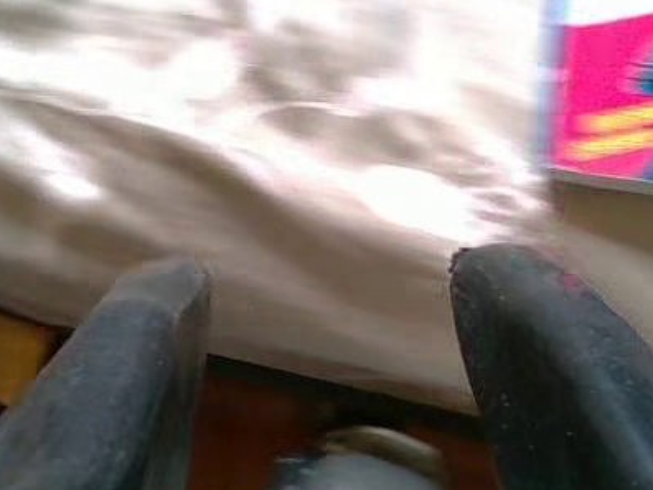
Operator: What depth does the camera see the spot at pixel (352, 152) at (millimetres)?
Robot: 256 mm
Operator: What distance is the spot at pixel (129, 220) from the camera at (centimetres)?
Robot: 28.0 cm
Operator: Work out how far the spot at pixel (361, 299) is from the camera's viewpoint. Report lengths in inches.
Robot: 11.1 in
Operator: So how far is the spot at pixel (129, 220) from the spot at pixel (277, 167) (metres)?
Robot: 0.071 m
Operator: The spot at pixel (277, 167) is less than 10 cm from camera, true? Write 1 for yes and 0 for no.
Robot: 0
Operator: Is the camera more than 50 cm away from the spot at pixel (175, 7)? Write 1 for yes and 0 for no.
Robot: 0
